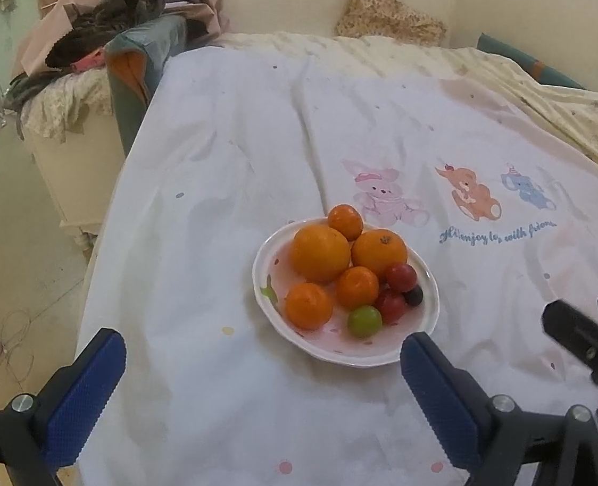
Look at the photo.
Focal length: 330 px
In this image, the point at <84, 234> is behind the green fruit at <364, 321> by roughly 23.1 inches.
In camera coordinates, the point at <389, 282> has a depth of 12.5 inches.
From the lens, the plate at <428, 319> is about 12.0 inches away.
